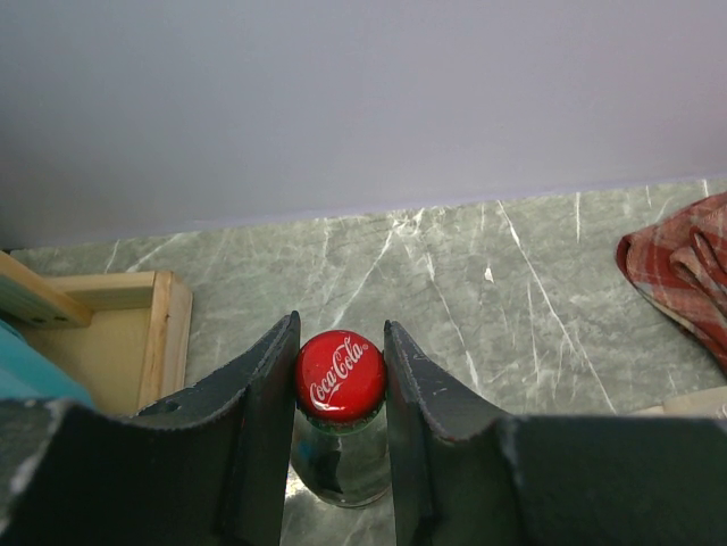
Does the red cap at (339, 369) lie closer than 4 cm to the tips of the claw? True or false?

true

